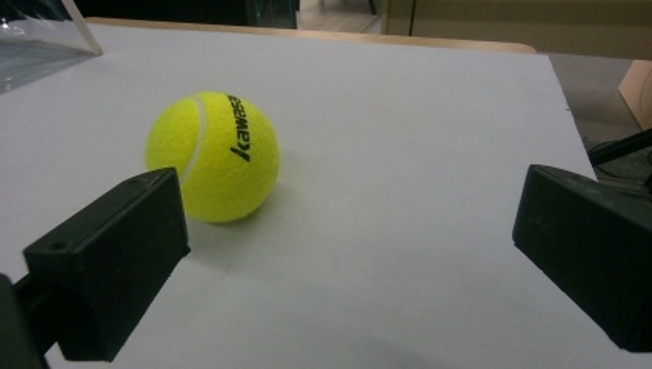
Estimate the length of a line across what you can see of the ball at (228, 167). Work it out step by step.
Real size ≈ 6.5 cm
Edge pixels: (172, 103), (261, 205)
Size in the image = sqrt((261 - 172)^2 + (205 - 103)^2) = 135 px
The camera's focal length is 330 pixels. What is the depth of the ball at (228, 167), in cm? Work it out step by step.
Distance = focal length * real size / size in the image = 330 * 6.5 / 135 = 15.9 cm
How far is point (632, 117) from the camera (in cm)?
167.3
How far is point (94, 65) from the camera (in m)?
0.388
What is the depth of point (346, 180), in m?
0.210
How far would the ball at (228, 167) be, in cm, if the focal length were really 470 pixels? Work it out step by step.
Distance = focal length * real size / size in the image = 470 * 6.5 / 135 = 22.6 cm
